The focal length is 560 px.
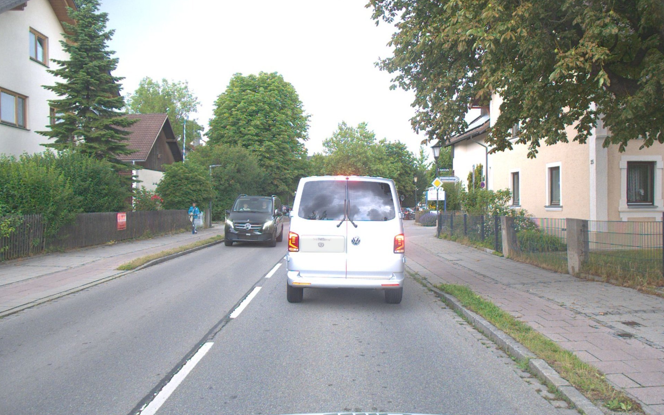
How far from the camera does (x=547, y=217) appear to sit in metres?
21.2

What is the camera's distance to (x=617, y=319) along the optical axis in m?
7.01

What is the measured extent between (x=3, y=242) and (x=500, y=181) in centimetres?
2021

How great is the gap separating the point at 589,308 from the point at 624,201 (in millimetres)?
11613

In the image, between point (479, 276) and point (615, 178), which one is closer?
point (479, 276)

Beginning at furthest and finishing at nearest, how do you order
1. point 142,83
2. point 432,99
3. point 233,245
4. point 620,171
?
point 142,83 → point 233,245 → point 620,171 → point 432,99

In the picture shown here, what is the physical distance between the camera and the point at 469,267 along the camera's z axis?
45.3 feet

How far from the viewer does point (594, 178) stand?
1779cm

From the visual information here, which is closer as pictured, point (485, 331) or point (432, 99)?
point (485, 331)

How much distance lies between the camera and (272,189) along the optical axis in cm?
5548

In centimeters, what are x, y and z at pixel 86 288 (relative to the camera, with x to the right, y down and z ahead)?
(-462, 145, 1065)

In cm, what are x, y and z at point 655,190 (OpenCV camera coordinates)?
(1033, -51, 1781)

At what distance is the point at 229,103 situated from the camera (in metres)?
55.7

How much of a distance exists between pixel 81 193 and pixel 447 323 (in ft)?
52.5

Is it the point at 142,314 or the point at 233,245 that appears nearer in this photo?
the point at 142,314

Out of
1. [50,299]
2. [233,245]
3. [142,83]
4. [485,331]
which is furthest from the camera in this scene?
[142,83]

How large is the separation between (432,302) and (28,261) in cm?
1045

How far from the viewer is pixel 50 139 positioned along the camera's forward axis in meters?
21.2

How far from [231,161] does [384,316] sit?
117ft

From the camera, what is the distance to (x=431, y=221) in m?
41.5

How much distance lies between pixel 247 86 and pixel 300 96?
5.97 metres

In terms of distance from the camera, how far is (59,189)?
612 inches

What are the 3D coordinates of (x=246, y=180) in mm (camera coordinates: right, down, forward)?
(-6593, -2010, 43230)
